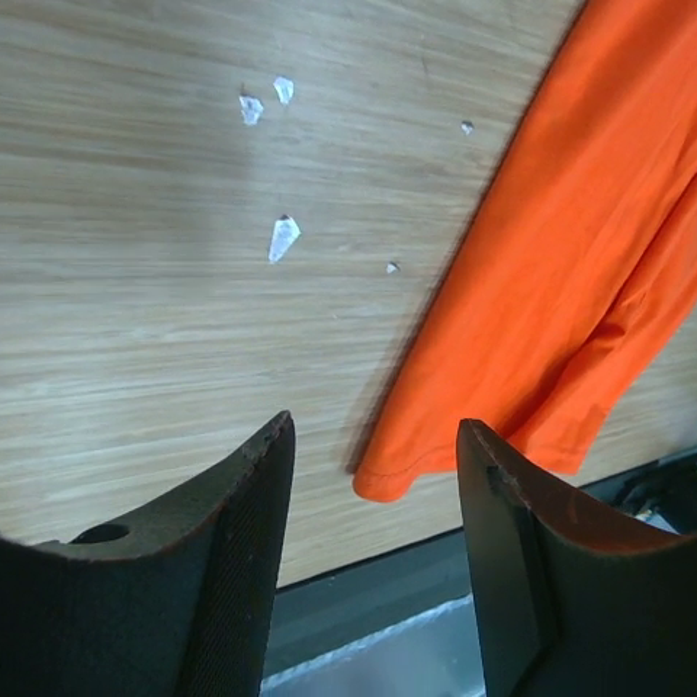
<question>right of the claw: the orange cloth at pixel (675,116)?</question>
<answer>yes</answer>
<question>What forward distance along the gripper's axis separates the fingertips from the orange cloth at pixel (675,116) in metres? Leave out the unit.</question>
<answer>0.138</answer>
